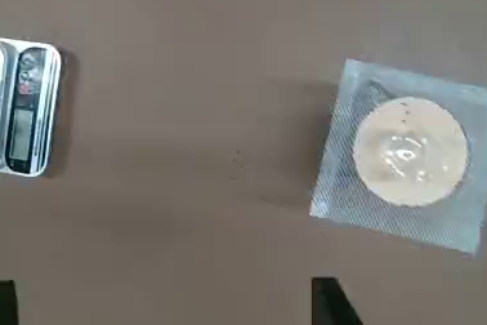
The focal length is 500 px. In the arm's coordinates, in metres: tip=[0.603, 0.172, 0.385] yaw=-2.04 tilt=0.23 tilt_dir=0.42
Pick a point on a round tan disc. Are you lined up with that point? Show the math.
Round tan disc: pixel (410, 152)
Going straight down, the gripper lands at: (254, 168)
Offset right in the picture: about 0.127 m
Offset up in the picture: about 0.025 m
Picture right, in the arm's axes = (cos(yaw), sin(yaw)) = (cos(-2.04), sin(-2.04)) = (-0.452, -0.892)
Picture up, in the arm's axes = (-sin(yaw), cos(yaw)) = (0.892, -0.452)
Move = offset right * picture right + offset up * picture up = 0.127 * (-0.452, -0.892) + 0.025 * (0.892, -0.452) = (-0.035, -0.125) m
Target = tip + move = (0.603, 0.172) + (-0.035, -0.125) = (0.568, 0.047) m
Length of the move = sqrt((-0.035)^2 + (-0.125)^2) = 0.130 m
Lined up (within 0.02 m)? 0.130 >= 0.02, so no
